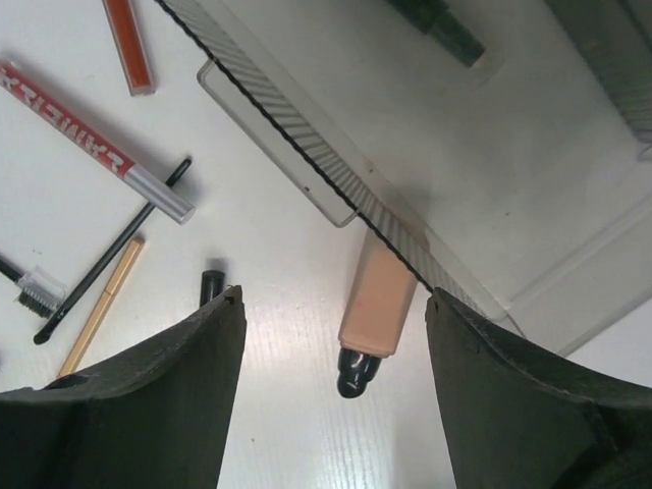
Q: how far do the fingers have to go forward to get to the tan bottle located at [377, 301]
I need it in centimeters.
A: 3.6 cm
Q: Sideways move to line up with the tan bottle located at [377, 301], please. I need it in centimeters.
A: right 2.0 cm
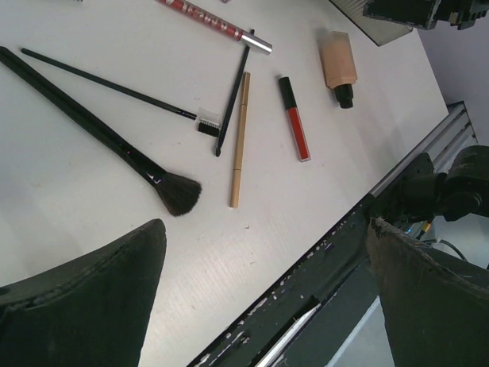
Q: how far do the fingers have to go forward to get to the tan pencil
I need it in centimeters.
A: 18.5 cm
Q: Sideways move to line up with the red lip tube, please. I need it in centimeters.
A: right 3.3 cm
